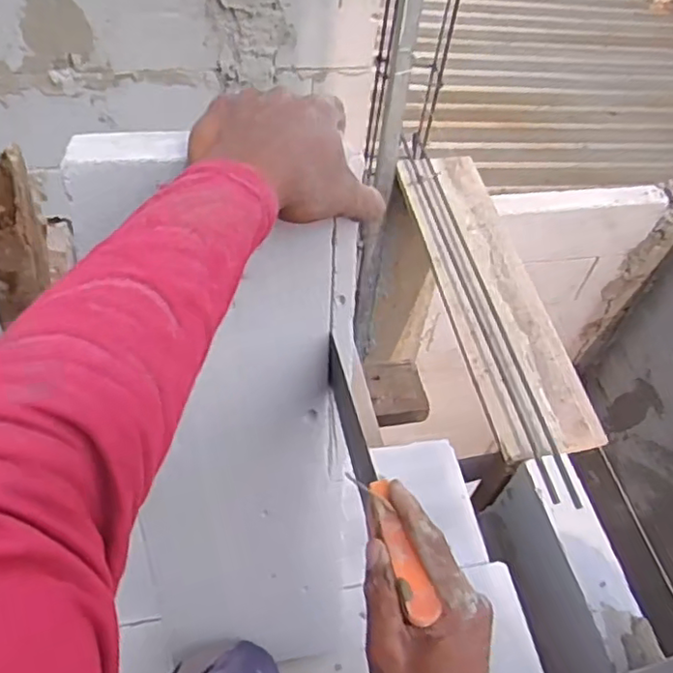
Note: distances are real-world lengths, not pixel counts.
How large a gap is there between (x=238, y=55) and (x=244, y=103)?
2.863ft

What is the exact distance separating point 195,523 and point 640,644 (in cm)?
63.8

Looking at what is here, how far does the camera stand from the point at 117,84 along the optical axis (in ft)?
3.942

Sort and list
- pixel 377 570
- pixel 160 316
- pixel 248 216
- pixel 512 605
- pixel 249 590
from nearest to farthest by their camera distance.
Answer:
pixel 160 316 → pixel 248 216 → pixel 377 570 → pixel 249 590 → pixel 512 605

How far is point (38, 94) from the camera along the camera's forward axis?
119.1 cm

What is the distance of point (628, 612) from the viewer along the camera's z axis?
2.776ft

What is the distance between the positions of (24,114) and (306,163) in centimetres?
105.3

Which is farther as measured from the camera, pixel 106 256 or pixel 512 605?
pixel 512 605

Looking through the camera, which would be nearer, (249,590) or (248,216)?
(248,216)

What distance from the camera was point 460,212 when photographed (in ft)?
4.399

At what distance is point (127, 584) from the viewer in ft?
2.066

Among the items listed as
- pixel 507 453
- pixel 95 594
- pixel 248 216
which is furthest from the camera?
pixel 507 453

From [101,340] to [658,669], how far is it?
2.555 feet

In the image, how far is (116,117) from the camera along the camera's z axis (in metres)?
1.246

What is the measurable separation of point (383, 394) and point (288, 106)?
823mm

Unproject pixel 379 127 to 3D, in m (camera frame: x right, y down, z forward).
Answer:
(0.093, -0.451, 1.378)

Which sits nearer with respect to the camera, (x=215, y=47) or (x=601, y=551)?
(x=601, y=551)

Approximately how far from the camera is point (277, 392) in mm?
535

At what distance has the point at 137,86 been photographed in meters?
1.211

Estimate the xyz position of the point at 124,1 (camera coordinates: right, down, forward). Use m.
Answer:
(-0.359, -0.566, 1.094)

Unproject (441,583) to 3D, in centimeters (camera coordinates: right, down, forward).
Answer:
(6.3, 14.9, 37.2)

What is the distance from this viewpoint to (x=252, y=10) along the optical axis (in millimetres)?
1143

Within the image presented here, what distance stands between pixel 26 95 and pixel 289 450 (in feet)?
3.241
